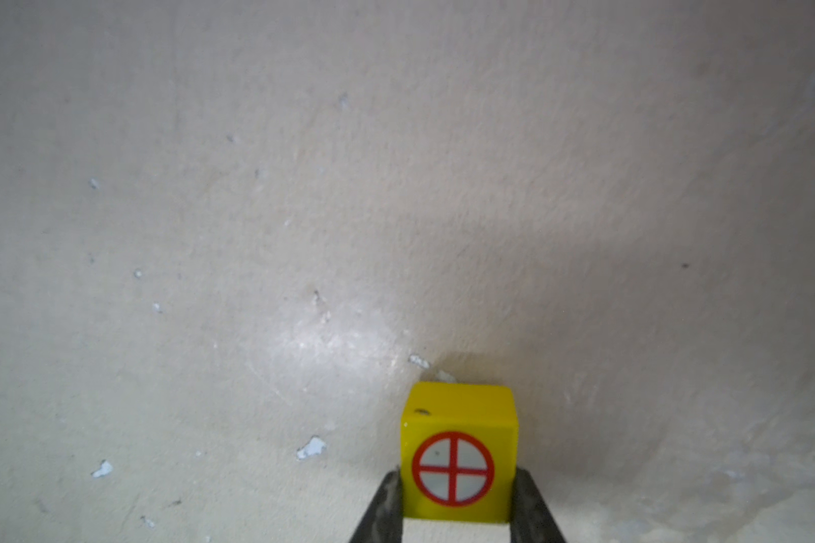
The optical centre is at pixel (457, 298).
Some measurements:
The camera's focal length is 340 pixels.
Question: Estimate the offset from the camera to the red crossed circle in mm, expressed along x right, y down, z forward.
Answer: (-1, 40, 86)

